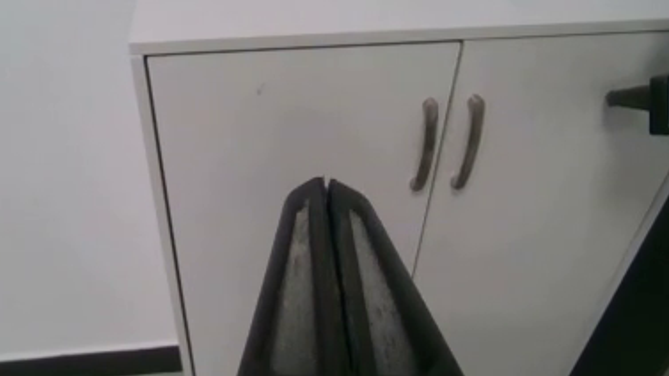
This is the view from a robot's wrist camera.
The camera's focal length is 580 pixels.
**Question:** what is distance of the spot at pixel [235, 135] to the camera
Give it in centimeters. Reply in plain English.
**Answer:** The spot at pixel [235, 135] lies at roughly 47.5 centimeters from the camera.

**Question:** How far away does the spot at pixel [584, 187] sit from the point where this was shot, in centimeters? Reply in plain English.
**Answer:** In this image, the depth of the spot at pixel [584, 187] is roughly 60.3 centimeters.

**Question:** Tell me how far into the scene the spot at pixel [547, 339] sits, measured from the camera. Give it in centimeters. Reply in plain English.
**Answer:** From the viewpoint of this photo, the spot at pixel [547, 339] is 75.9 centimeters away.

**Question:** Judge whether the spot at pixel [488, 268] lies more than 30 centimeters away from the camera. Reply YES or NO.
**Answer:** YES

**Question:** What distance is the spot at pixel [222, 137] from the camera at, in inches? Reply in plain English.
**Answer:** In this image, the depth of the spot at pixel [222, 137] is roughly 18.6 inches.

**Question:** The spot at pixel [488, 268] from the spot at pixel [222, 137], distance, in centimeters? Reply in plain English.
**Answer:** Straight-line distance, the spot at pixel [488, 268] to the spot at pixel [222, 137]: 33.9 centimeters.

